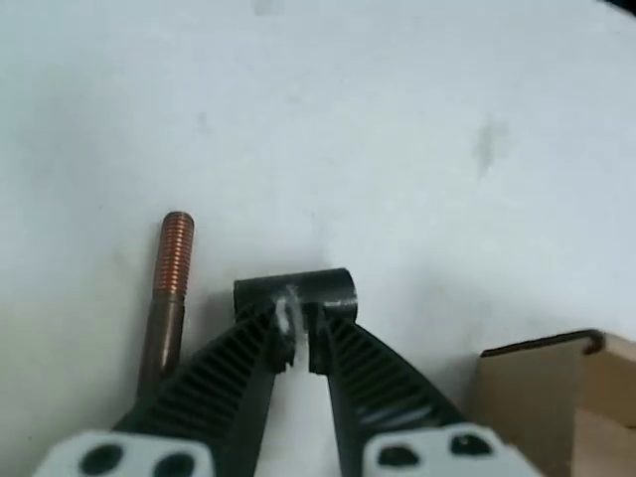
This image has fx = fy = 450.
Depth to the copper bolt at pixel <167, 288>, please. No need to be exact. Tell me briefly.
The copper bolt at pixel <167, 288> is at a depth of 13 centimeters.
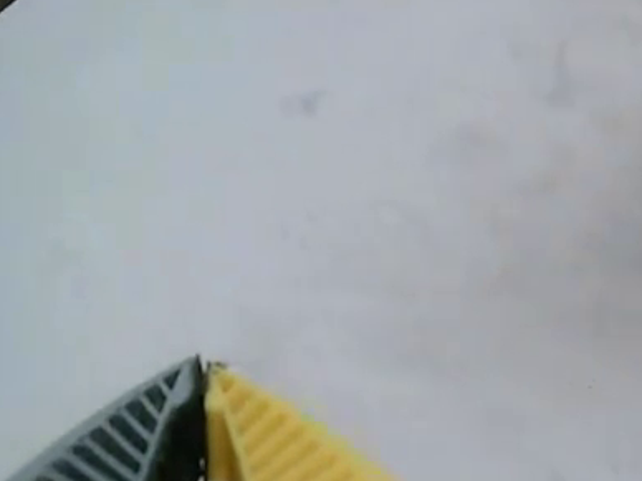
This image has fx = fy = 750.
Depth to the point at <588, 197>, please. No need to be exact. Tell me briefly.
The point at <588, 197> is at a depth of 25 centimeters.
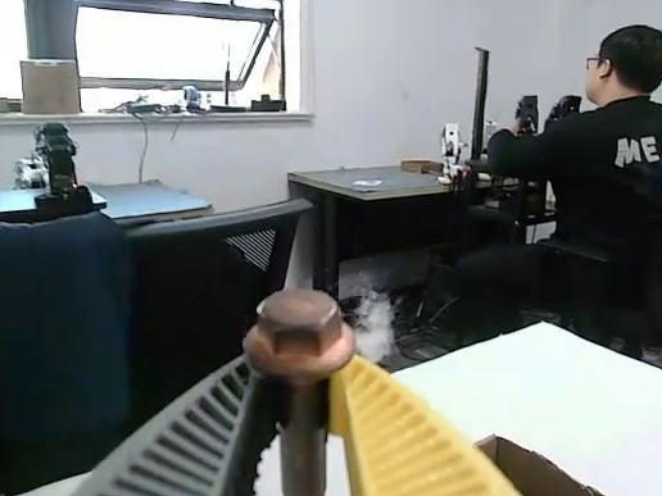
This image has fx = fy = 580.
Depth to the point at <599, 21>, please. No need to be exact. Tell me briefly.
The point at <599, 21> is at a depth of 276 centimeters.
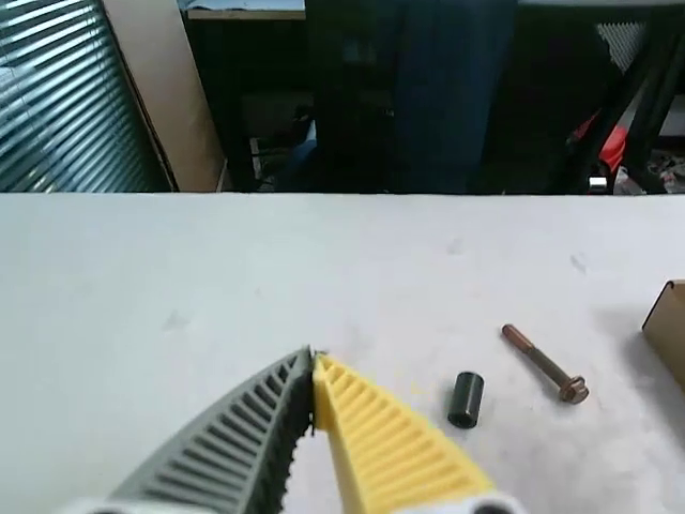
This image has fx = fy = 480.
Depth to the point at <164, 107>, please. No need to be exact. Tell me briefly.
The point at <164, 107> is at a depth of 144 centimeters.
